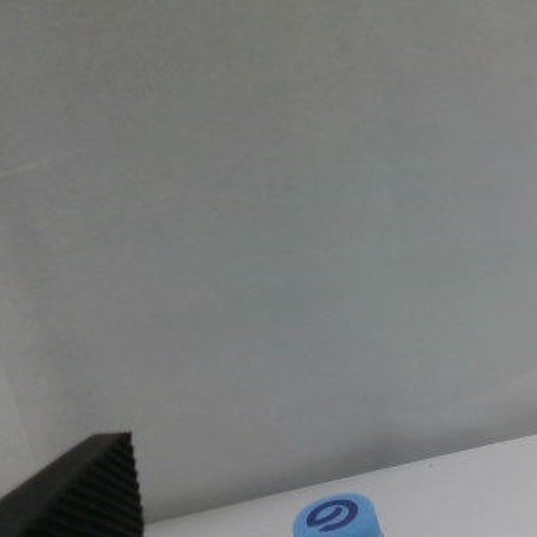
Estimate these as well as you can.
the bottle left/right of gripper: left
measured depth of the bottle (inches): 10.8
